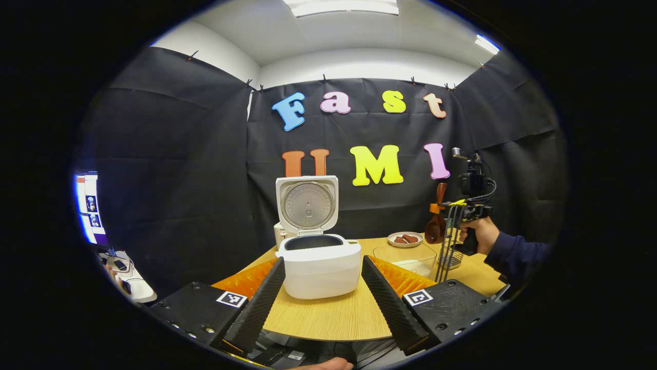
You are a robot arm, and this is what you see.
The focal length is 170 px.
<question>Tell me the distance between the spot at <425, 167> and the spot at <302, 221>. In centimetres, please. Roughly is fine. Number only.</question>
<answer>94</answer>
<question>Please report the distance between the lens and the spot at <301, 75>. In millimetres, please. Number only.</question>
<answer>1133</answer>
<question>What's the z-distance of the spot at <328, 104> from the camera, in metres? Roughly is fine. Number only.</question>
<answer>1.10</answer>
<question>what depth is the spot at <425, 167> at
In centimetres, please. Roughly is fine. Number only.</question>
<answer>101</answer>
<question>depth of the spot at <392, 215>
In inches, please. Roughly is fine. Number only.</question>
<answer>40</answer>
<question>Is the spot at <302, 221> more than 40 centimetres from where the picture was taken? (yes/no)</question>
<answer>Yes</answer>
